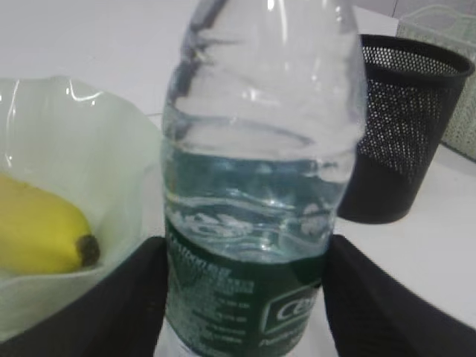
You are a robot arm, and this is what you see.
**The gripper must shift which way to line up with the banana, left or right?**
left

**Where does the basket at (451, 37) sit laterally compared with the fingertips in meters? Roughly is fine. Positive means right.**
0.17

**Using the camera on the wrist, should the hand be nudged up or down to point right at the basket at (451, 37)?**
up

**How far does the hand need to go straight ahead to be even with the basket at (451, 37) in meters? Roughly is fine.**
0.22

**camera to the banana distance pls
[meters] Roughly is fine.**
0.16

